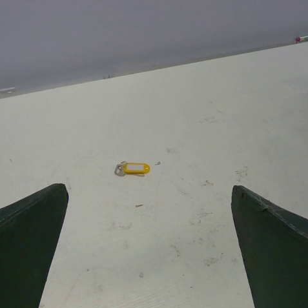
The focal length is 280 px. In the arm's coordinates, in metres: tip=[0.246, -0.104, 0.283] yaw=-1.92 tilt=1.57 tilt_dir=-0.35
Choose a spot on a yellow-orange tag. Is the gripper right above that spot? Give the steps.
Yellow-orange tag: pixel (134, 168)
Going straight down, the gripper lands at: (150, 305)
Error right in the picture ~ -0.034 m
Error up in the picture ~ 0.221 m
Picture right, in the arm's axes = (cos(yaw), sin(yaw)) = (cos(-1.92), sin(-1.92)) = (-0.342, -0.940)
Picture up, in the arm's axes = (-sin(yaw), cos(yaw)) = (0.940, -0.342)
Move = error right * picture right + error up * picture up = -0.034 * (-0.342, -0.940) + 0.221 * (0.940, -0.342) = (0.219, -0.044) m
New position = tip + move = (0.246, -0.104) + (0.219, -0.044) = (0.465, -0.148) m
Length of the move = sqrt(0.219**2 + (-0.044)**2) = 0.223 m
Lined up (within 0.02 m)? 0.223 >= 0.02, so no
